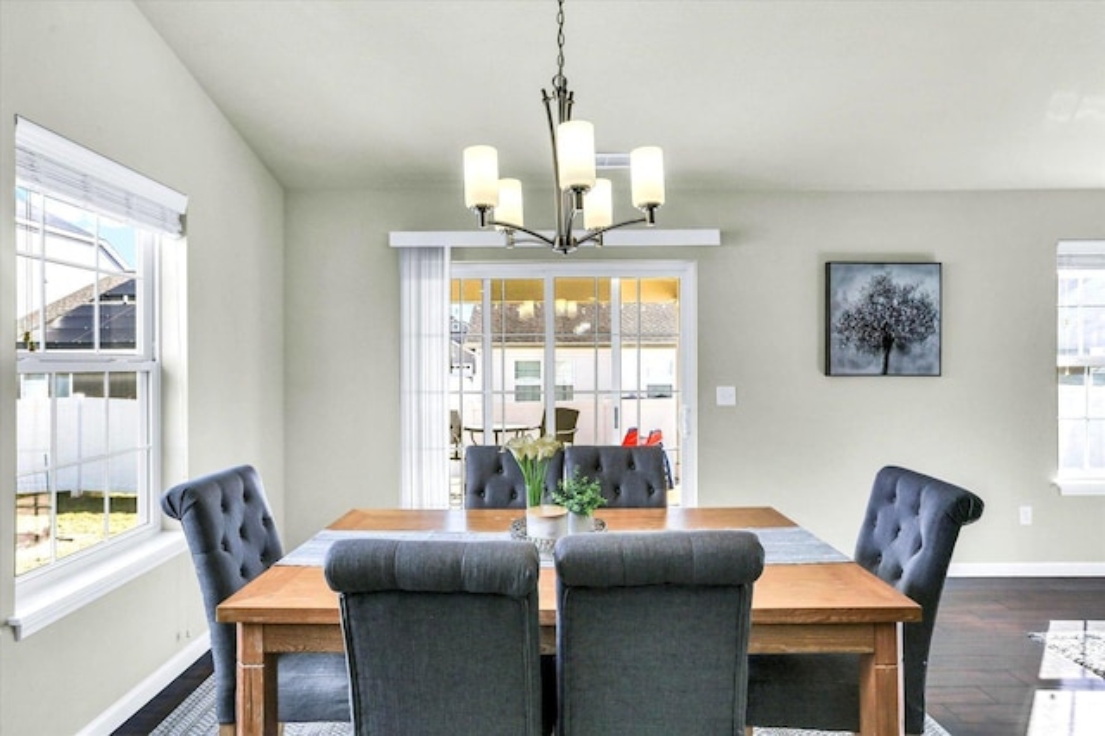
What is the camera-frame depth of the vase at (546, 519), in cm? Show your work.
Opposite edges: (525, 522), (568, 522)
Physical size parallel to the image plane: about 13.1 cm
Apparent size = 568 - 525 = 43 px
Focal length: about 720 px
Depth = focal length * physical size / apparent size = 720 * 13.1 / 43 = 219.3 cm
